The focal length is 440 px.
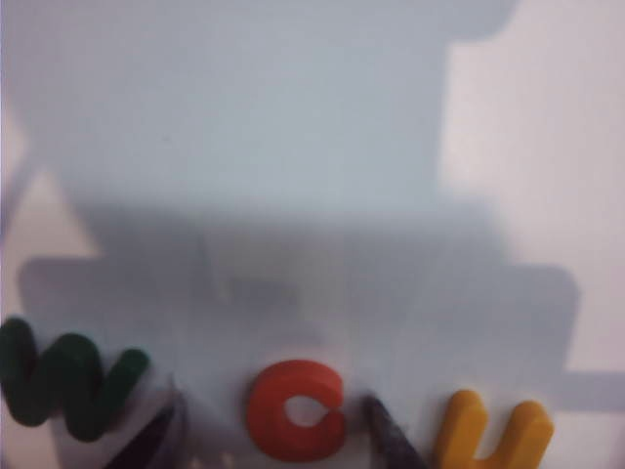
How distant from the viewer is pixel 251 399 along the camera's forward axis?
97 millimetres

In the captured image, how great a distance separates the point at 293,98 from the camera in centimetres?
8.0

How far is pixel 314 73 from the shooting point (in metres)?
0.079

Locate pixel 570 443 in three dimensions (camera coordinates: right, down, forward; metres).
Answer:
(0.059, 0.049, 0.103)

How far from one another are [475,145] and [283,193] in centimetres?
3.7

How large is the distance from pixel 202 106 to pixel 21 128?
0.113 feet

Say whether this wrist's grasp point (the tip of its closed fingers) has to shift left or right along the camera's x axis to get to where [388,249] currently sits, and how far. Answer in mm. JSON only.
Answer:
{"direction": "right", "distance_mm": 23}

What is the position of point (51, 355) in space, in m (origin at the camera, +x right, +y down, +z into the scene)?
(-0.056, 0.025, 0.093)

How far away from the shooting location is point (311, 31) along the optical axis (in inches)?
3.01

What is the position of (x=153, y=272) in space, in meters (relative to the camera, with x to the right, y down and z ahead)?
(-0.034, 0.008, 0.092)

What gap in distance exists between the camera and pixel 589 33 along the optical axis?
75 millimetres

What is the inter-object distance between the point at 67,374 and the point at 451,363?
0.082 metres

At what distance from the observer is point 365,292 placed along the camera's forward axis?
0.092 meters

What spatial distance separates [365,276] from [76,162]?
0.198 ft

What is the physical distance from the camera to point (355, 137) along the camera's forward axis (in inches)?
3.23

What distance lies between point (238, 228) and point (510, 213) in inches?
2.09

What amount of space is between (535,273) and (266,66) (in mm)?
66

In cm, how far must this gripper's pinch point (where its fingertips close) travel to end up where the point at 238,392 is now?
1.1

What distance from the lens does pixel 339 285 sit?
92mm

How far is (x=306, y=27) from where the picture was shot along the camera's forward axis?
0.076m

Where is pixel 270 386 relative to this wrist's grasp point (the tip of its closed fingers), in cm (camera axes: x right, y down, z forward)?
(-0.1, -0.4, 0.0)
